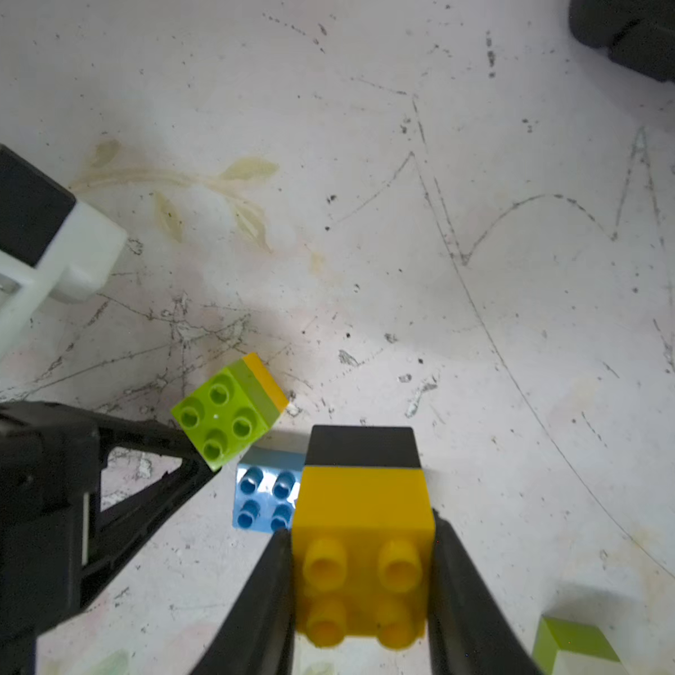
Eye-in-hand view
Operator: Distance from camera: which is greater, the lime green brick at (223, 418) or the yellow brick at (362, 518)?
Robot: the lime green brick
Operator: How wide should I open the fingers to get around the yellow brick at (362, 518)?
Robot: 3.0 cm
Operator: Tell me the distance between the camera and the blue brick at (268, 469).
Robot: 18.4 cm
